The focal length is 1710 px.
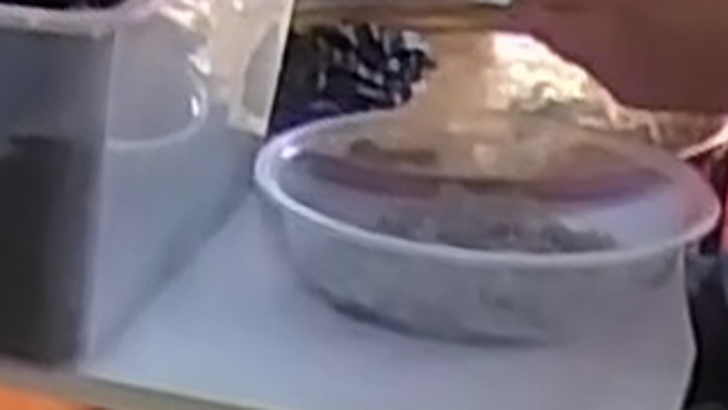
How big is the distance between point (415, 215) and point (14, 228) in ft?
0.86

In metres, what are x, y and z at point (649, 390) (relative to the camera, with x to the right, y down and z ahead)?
(0.107, 0.070, 0.662)

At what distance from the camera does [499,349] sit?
2.211 ft

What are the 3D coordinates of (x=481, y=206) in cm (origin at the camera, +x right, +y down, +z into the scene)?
(5.3, 0.1, 79.0)

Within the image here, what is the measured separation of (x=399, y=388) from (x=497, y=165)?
0.23 metres

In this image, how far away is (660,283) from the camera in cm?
71.5

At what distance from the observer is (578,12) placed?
834mm

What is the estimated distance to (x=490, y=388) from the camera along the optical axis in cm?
66.0

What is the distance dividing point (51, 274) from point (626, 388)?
0.728 feet

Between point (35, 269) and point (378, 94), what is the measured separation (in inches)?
14.91

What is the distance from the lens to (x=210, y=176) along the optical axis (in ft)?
2.46

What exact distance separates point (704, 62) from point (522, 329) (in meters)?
0.20

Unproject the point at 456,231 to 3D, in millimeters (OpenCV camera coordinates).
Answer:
(41, 12, 782)

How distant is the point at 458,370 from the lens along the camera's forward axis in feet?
2.19

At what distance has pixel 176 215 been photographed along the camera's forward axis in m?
0.71

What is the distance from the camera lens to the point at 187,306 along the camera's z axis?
70.6cm

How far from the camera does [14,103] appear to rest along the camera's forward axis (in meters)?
0.57
